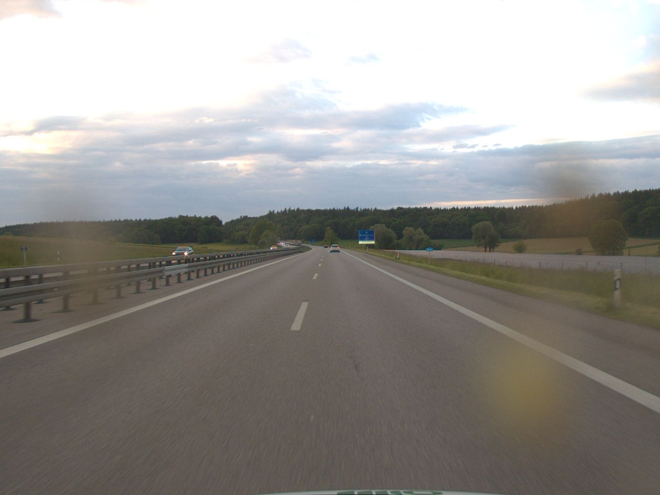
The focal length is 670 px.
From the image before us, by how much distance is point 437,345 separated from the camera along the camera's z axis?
1046cm

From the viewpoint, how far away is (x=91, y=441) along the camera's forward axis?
5363 millimetres

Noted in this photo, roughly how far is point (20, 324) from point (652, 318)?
1292cm

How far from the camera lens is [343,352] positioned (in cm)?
980

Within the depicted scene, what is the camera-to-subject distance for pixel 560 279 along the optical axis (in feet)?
79.0

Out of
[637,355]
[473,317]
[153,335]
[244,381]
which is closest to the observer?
[244,381]

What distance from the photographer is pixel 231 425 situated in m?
5.85

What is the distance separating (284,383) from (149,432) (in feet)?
7.24

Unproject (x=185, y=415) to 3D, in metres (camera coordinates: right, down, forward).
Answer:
(-1.33, 1.47, 6.19)

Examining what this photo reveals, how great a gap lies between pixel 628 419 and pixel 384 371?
3120 millimetres

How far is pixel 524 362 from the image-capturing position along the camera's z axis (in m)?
8.94

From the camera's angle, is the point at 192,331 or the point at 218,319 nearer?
the point at 192,331

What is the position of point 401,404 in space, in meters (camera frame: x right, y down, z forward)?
(0.72, 1.48, 6.59)

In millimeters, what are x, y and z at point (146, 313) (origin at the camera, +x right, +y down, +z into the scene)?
(-4163, 1434, 15310)

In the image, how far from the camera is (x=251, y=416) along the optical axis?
6.12 meters

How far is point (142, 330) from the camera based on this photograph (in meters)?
12.2

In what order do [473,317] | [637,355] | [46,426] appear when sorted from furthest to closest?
[473,317] → [637,355] → [46,426]

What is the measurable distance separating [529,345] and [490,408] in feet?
14.3

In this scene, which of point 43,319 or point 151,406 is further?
point 43,319

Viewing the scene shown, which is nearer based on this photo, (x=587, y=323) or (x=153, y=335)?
(x=153, y=335)

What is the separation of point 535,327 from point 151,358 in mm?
7486

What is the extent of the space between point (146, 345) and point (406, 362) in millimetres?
4211

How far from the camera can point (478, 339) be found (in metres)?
11.2
